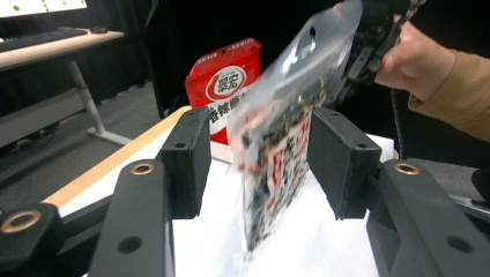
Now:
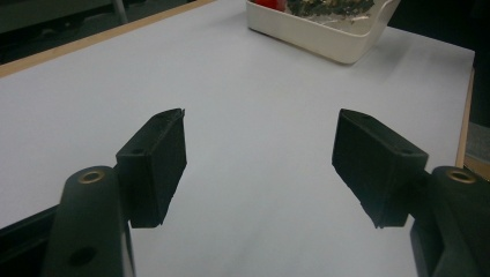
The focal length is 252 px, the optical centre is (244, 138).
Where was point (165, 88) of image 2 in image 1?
hidden
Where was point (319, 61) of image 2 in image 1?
hidden
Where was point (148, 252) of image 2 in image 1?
out of view
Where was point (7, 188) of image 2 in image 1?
out of view
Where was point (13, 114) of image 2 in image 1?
out of view
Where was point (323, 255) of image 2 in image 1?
out of view
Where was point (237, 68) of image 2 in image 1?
hidden
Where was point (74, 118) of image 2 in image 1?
out of view
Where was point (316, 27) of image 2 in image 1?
hidden
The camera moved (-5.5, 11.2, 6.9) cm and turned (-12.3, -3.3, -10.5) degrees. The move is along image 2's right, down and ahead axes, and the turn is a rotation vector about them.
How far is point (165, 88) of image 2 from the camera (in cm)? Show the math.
Match in image 1: hidden, so can't triangulate
Depth ~ 32.4 cm
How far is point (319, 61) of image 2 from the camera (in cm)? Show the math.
Match in image 1: hidden, so can't triangulate
Depth ~ 39.7 cm
